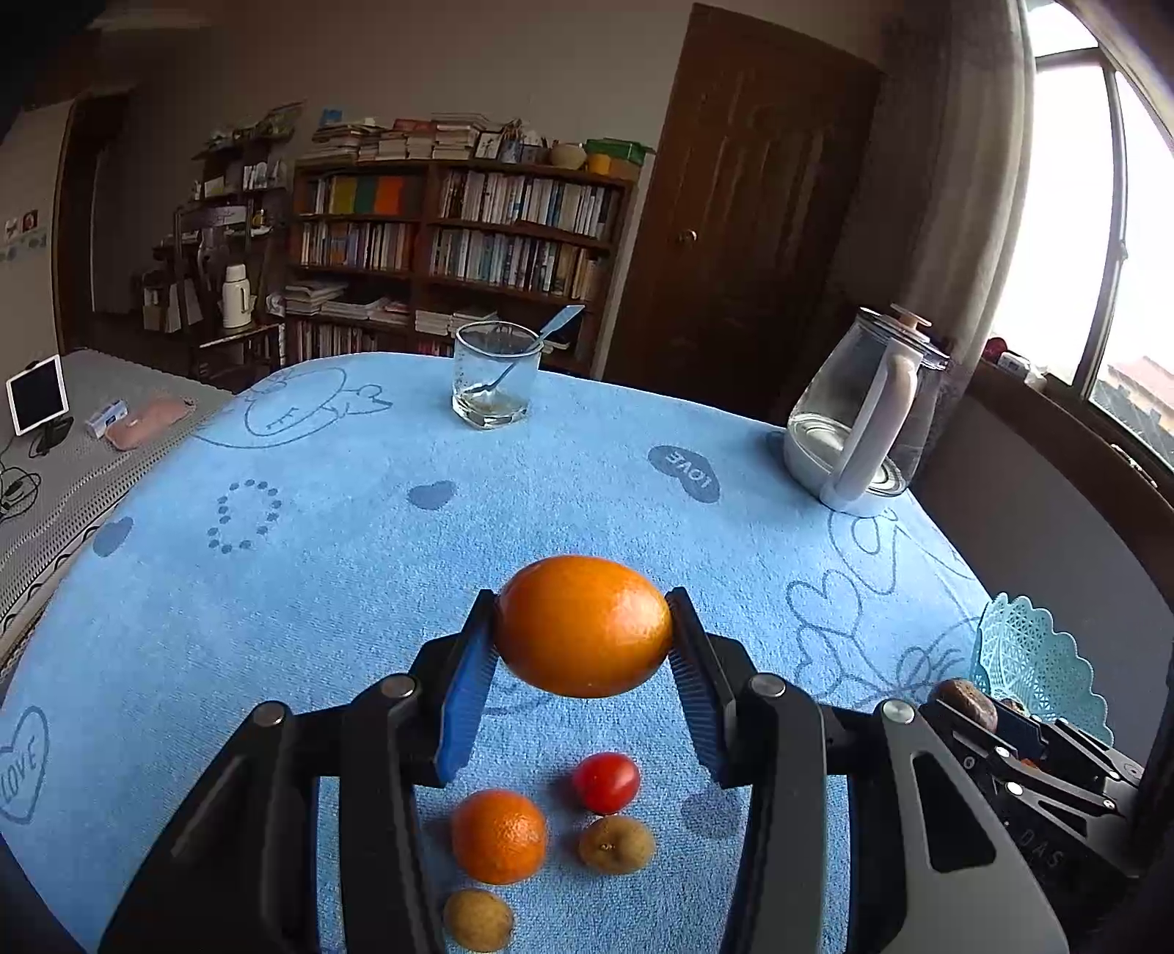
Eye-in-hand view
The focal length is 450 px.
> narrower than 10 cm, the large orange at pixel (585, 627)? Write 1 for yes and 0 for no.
1
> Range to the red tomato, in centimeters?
15.1 cm
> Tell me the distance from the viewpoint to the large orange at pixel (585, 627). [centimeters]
9.5 cm
